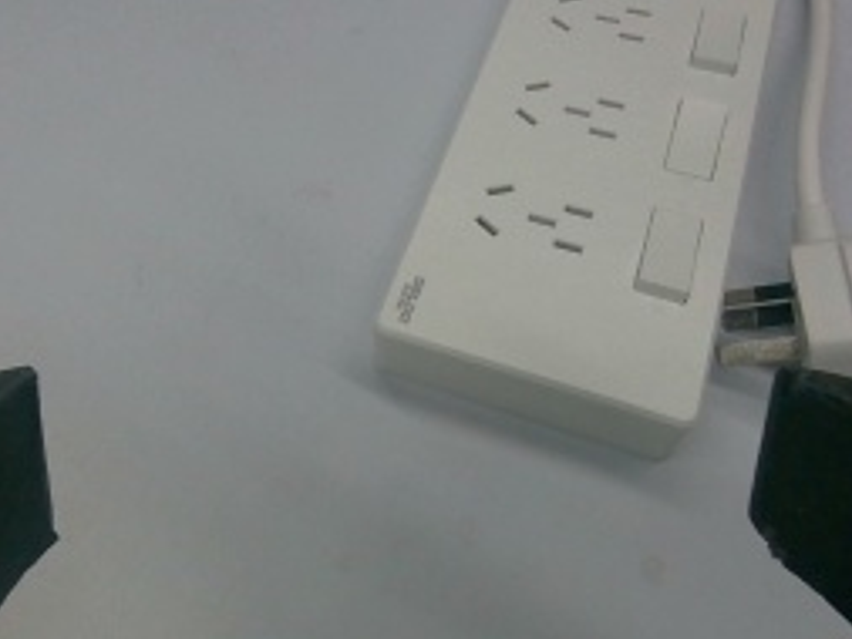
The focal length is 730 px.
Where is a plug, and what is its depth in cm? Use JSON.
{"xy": [820, 307], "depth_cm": 18.1}
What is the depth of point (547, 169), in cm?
21.7
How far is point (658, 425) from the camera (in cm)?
18.3
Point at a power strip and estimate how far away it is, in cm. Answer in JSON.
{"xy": [553, 290], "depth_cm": 19.8}
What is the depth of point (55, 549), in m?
0.200
